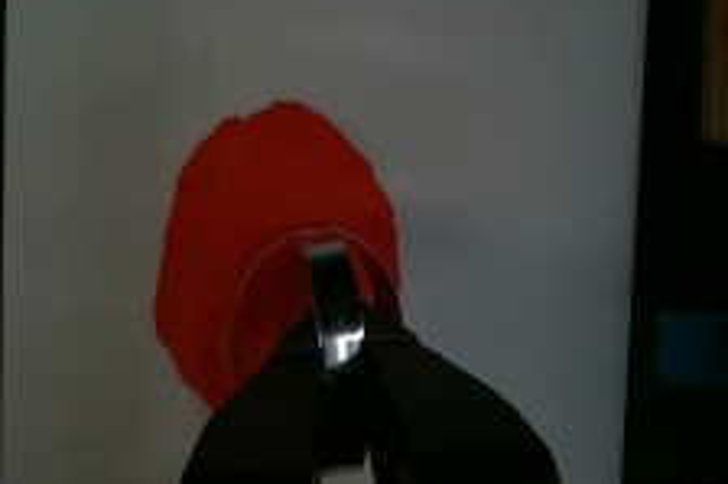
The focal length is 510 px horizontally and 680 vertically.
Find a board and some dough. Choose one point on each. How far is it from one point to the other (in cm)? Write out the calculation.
Board: at (92, 50), depth ≈ 22.0 cm
Dough: at (248, 245), depth ≈ 21.7 cm
Difference across the image ≈ 9.4 cm
Depth difference = 22.0 - 21.7 = 0.3 cm
Total distance = sqrt(difference across the image^2 + depth difference^2) = sqrt(9.4^2 + 0.3^2) = 9.4 cm
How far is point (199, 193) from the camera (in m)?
0.22
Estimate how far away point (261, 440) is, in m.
0.08
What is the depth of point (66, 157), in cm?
22.0
